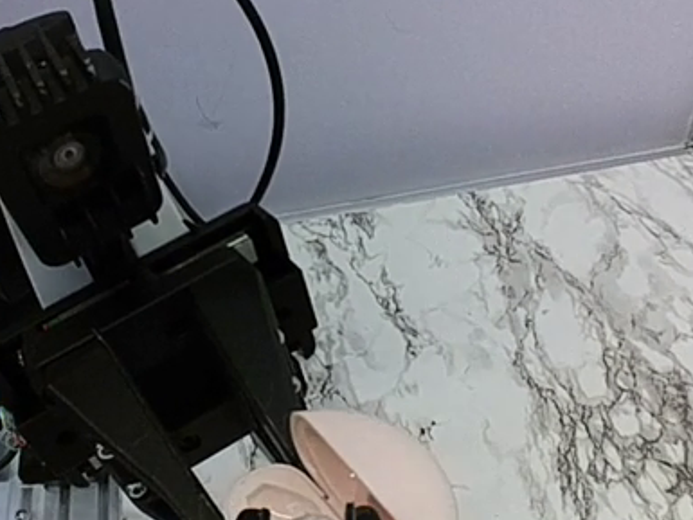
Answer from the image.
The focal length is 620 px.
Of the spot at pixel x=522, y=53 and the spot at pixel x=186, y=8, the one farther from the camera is the spot at pixel x=522, y=53.
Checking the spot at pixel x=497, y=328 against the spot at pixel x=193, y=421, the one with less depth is the spot at pixel x=193, y=421.
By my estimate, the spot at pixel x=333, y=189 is 26.6 inches from the camera.
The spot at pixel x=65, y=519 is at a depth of 14.8 inches.
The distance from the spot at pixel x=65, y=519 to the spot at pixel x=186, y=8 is 16.9 inches.
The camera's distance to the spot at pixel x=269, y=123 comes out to 23.7 inches.
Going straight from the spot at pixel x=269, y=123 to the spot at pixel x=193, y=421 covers 17.8 inches.
